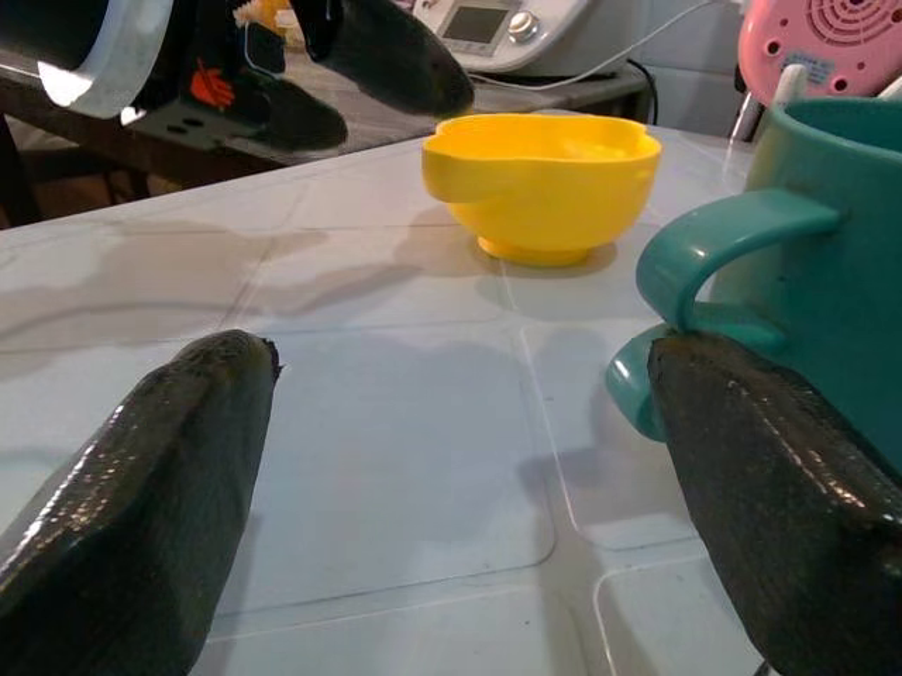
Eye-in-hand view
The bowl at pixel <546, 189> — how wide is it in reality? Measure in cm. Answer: Around 10.0cm across.
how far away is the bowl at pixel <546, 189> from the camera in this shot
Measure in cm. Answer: Somewhere near 23.9cm.
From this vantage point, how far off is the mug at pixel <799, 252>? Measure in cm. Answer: 10.8cm.
